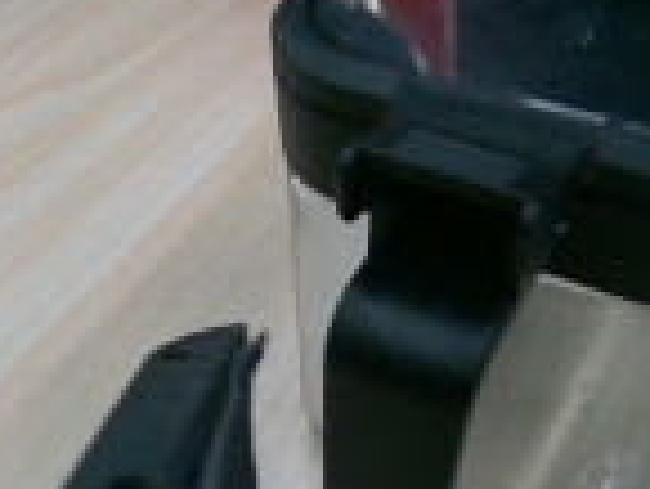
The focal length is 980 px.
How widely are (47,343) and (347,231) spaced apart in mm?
98

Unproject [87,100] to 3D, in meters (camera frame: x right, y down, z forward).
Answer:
(-0.064, -0.038, 0.274)

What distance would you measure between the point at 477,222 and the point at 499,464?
5.9 cm

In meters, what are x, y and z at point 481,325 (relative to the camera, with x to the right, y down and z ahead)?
(0.018, 0.009, 0.110)

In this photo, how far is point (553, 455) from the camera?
0.149 m

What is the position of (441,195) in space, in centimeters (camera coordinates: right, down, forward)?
(1.3, -0.5, 10.8)

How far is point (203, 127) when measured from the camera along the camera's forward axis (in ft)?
0.865

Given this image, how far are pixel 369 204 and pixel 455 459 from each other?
1.29 inches

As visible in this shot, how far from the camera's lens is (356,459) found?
0.121 meters

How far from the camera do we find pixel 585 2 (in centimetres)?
13.1

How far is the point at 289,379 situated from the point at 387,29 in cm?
9.2

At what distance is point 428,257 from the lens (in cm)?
11.3

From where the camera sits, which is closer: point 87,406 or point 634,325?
point 634,325

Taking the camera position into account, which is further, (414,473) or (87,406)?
(87,406)

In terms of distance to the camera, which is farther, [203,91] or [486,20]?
[203,91]

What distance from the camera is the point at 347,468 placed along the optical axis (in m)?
0.123

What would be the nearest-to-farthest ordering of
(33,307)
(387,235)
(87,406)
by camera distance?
(387,235)
(87,406)
(33,307)

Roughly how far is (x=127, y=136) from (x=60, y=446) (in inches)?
3.87

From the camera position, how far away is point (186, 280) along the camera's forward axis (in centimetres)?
22.3

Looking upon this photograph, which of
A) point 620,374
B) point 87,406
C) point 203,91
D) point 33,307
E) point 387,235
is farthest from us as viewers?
point 203,91

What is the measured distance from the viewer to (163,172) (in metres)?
0.251

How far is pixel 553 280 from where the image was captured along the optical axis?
128mm

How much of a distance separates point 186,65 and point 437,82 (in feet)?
0.583
